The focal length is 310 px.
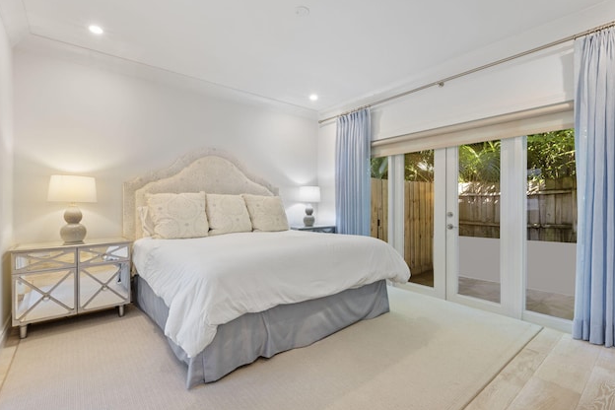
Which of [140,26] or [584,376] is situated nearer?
[584,376]

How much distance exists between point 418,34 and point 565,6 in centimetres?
107

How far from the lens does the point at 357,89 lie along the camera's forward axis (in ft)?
13.1

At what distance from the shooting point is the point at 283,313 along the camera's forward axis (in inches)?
87.0

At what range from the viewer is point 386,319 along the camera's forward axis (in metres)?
2.80

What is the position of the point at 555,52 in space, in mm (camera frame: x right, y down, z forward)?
(2122, -1303, 2625)

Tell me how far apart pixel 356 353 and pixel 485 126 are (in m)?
2.50

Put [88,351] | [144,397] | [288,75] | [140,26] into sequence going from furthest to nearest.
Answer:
[288,75], [140,26], [88,351], [144,397]

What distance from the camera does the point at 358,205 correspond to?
424cm

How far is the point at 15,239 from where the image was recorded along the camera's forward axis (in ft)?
9.21

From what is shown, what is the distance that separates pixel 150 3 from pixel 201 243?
189cm

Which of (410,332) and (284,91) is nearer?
(410,332)

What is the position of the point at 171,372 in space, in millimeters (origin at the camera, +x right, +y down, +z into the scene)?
(-848, 1046, 1948)

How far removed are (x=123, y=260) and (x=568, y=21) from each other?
14.3 feet

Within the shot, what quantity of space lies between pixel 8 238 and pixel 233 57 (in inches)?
101

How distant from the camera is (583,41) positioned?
2408mm

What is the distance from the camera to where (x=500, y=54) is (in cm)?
293

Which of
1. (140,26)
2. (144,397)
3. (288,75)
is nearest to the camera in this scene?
(144,397)

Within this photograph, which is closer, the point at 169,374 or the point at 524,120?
the point at 169,374

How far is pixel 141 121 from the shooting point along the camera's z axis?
3.49 meters

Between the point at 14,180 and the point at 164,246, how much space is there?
5.16 ft

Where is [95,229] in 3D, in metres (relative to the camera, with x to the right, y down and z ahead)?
(-2.18, 0.25, 3.19)

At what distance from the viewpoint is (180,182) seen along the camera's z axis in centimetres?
364
